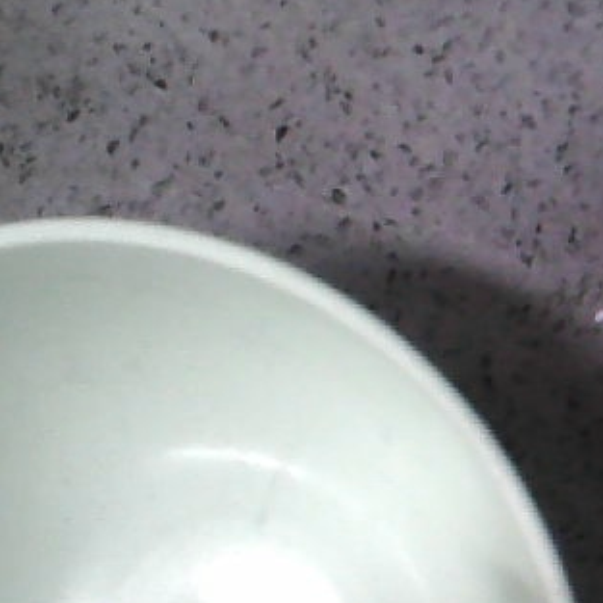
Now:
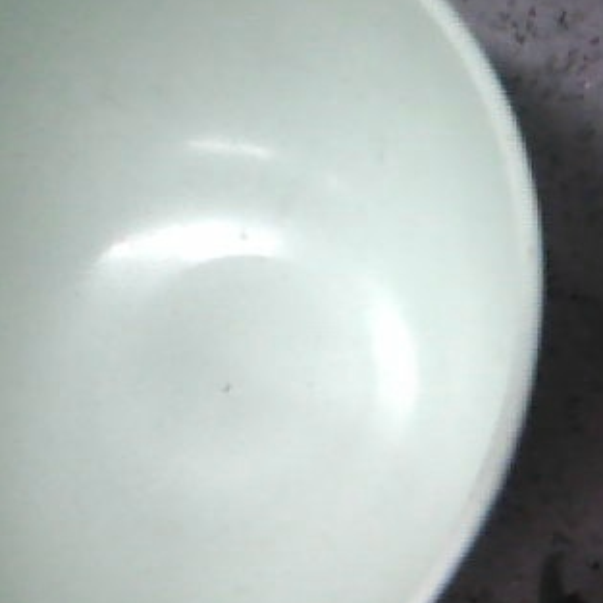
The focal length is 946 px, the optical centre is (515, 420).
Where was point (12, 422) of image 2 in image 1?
out of view
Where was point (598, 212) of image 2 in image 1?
out of view
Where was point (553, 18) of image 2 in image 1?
[562, 235]
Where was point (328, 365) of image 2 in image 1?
out of view
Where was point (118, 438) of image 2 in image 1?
out of view
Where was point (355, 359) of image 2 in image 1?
out of view
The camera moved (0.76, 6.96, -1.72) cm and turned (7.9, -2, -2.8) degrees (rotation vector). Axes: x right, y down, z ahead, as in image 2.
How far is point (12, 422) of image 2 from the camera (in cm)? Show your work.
In image 1: out of view, so can't triangulate
Depth by eye: about 17.1 cm
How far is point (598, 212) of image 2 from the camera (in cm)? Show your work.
In image 1: out of view, so can't triangulate
Depth by eye: about 17.6 cm
